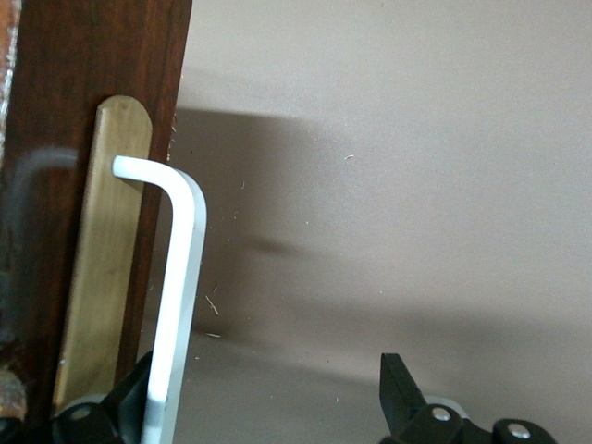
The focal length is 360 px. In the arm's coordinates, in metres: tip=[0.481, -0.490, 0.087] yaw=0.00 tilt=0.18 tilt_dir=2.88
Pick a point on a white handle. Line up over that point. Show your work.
White handle: at (188, 230)
Spot straight below the gripper: (309, 304)
Error right in the image ≈ -0.013 m
Error up in the image ≈ 0.063 m
Image right, in the arm's axes = (cos(yaw), sin(yaw)) = (cos(0.00), sin(0.00)) = (1.000, 0.000)
Image up, in the arm's axes = (-sin(yaw), cos(yaw)) = (0.000, 1.000)
Move = error right · image right + error up · image up = -0.013 · (1.000, 0.000) + 0.063 · (0.000, 1.000) = (-0.013, 0.063) m
Target = tip + move = (0.481, -0.490) + (-0.013, 0.063) = (0.468, -0.427) m
Length of the move = √((-0.013)² + 0.063²) = 0.064 m
Lined up before the move (within 0.02 m)? 0.064 ≥ 0.02, so no
